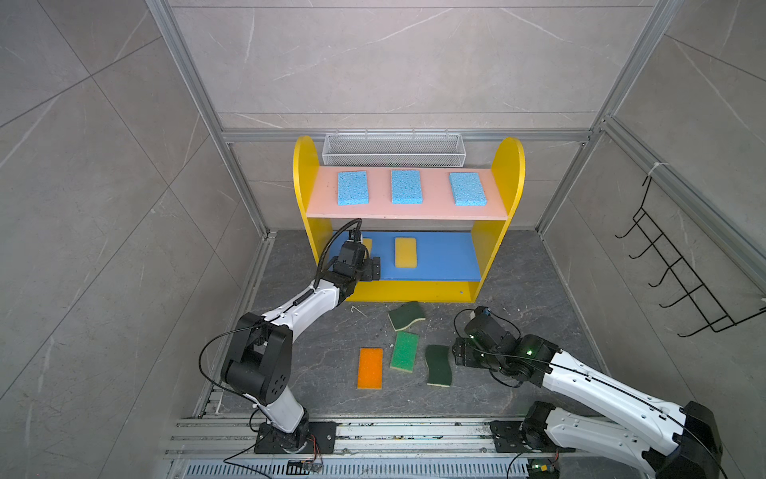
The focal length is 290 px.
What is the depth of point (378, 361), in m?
0.864
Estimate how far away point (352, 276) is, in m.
0.724
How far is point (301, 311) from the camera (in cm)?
53.3
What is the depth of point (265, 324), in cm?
49.0
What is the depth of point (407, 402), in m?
0.808
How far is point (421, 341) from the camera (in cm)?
91.9
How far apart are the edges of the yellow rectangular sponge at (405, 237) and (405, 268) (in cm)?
11.2
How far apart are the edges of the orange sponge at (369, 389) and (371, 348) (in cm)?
11.2
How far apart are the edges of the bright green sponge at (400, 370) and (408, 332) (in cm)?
11.6
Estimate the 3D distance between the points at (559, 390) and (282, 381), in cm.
48.4
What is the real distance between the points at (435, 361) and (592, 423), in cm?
39.3
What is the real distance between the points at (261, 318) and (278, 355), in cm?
7.6
